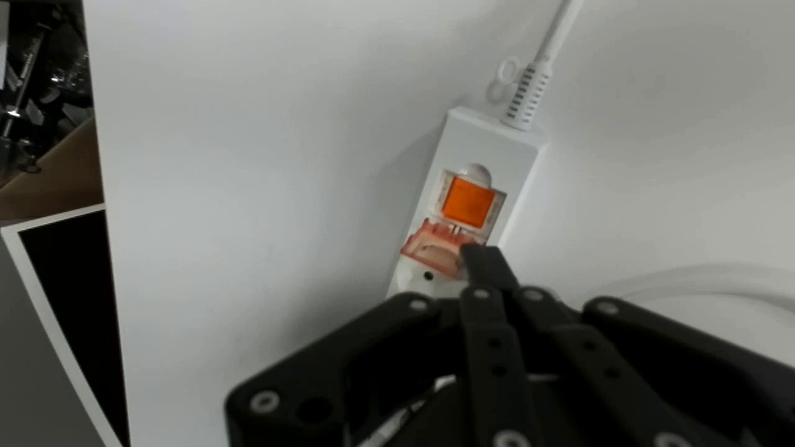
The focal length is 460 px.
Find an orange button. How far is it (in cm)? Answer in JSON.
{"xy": [467, 203], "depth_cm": 22.9}
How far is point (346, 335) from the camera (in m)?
0.11
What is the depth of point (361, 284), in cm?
29.7
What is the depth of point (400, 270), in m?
0.24
